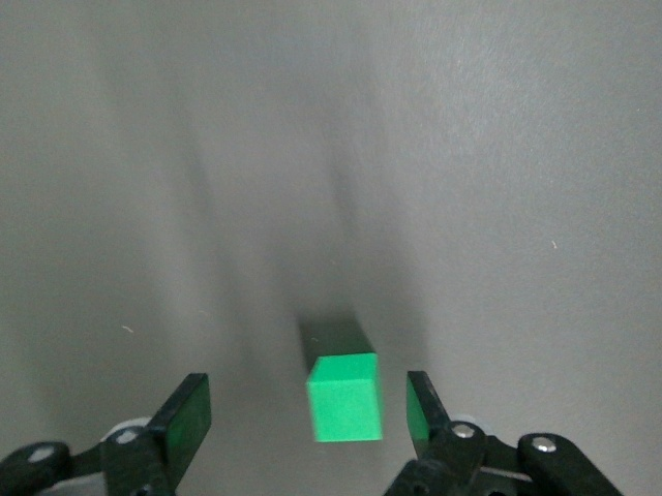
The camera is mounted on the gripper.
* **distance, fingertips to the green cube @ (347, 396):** 4.9cm
